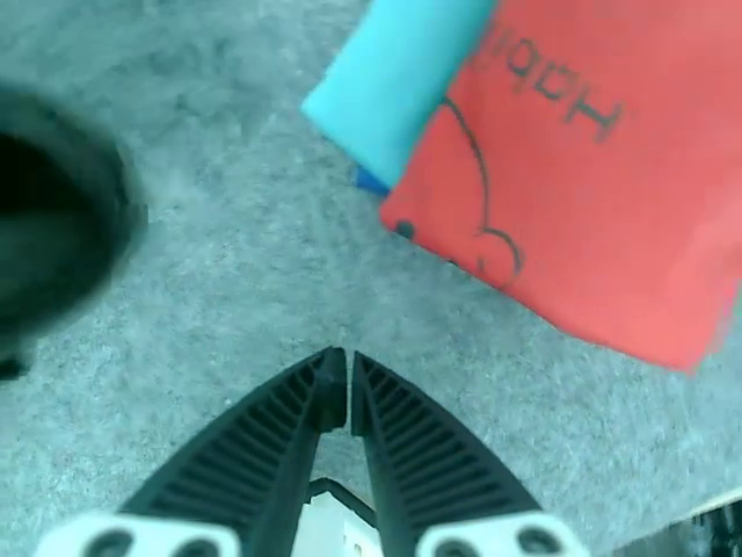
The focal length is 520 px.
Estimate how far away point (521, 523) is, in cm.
7.6
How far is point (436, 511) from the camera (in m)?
0.083
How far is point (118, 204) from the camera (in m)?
0.242
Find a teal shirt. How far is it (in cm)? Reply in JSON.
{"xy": [400, 70], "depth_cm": 20.4}
